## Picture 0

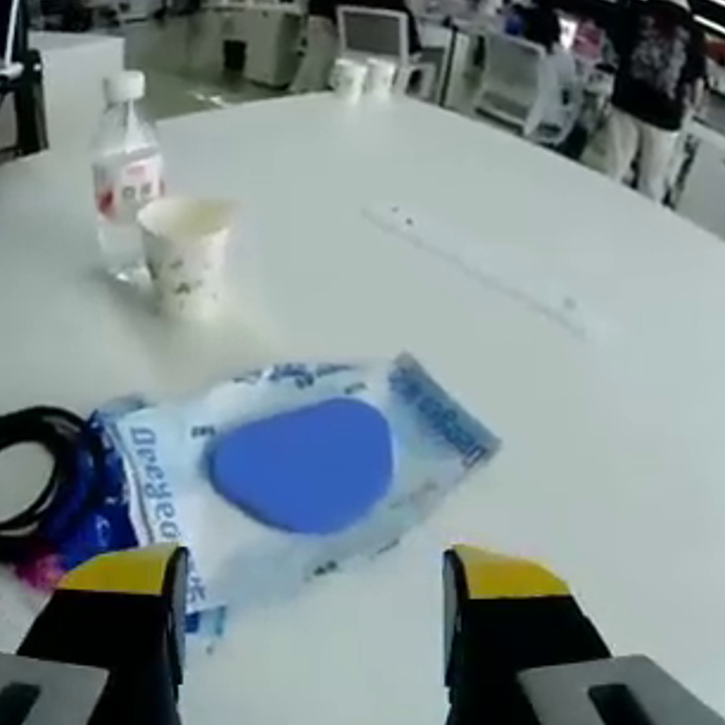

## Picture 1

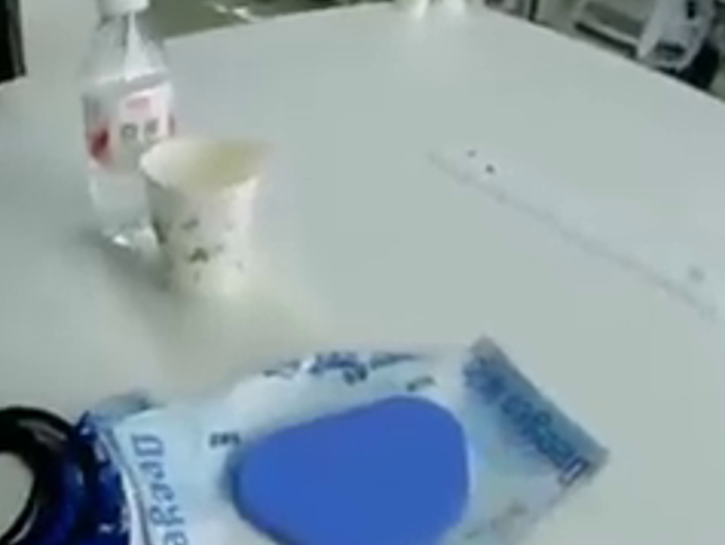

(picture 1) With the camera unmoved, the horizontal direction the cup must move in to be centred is right.
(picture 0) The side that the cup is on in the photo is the left.
